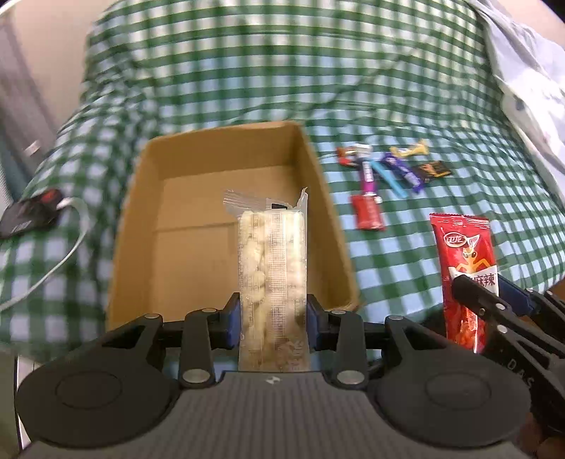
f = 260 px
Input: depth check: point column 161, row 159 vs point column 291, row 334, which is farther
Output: Depth comparison of point column 161, row 159 and point column 291, row 334: the farther is point column 161, row 159.
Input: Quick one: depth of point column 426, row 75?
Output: Looking through the camera, point column 426, row 75 is about 56.7 cm away.
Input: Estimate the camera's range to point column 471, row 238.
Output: The camera sees point column 471, row 238 at a depth of 18.3 cm.
